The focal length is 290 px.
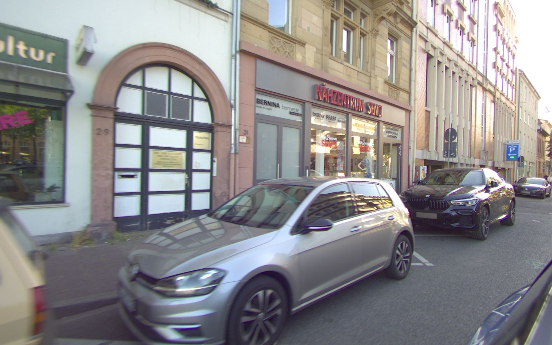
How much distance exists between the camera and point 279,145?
8589 millimetres

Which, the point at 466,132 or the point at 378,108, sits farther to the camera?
the point at 466,132

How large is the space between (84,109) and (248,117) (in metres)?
3.76

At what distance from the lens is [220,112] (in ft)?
23.7

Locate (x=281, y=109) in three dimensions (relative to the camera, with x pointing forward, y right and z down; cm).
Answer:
(900, 30, -180)

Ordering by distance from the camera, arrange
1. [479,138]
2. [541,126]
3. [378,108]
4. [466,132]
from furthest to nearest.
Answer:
[541,126] → [479,138] → [466,132] → [378,108]

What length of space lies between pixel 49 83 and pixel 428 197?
25.1ft

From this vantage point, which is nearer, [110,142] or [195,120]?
[110,142]

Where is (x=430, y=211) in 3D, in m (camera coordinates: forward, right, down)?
(6.76, 3.75, 0.96)

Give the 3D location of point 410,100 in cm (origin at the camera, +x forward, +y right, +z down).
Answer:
(1433, 693, -331)

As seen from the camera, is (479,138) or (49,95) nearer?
(49,95)

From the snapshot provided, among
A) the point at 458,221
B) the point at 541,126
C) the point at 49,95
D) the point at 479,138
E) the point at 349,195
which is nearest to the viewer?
the point at 349,195

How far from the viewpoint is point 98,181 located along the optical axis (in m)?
5.45

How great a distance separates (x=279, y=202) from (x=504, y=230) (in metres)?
6.72

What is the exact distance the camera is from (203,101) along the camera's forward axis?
720cm

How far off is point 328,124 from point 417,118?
723cm

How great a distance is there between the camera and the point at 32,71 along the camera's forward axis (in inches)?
175

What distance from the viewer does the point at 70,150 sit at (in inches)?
205

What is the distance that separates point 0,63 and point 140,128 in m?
2.36

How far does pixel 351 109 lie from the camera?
424 inches

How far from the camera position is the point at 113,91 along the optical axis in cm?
561

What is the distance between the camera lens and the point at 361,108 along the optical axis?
11.2m

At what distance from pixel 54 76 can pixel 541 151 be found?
206 ft
